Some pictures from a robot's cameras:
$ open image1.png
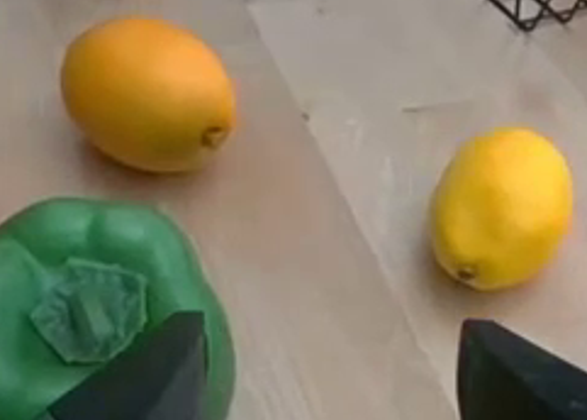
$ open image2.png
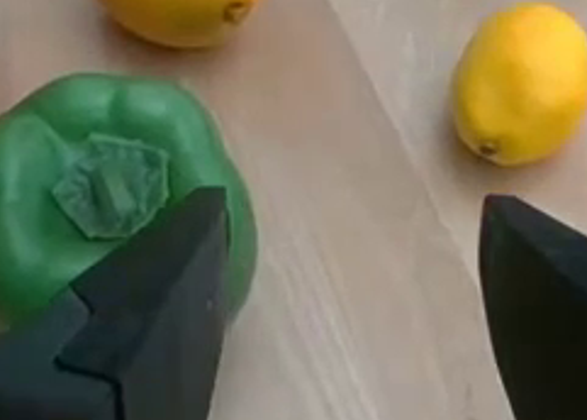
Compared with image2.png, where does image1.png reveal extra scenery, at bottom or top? top
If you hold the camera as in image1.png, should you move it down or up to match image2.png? down
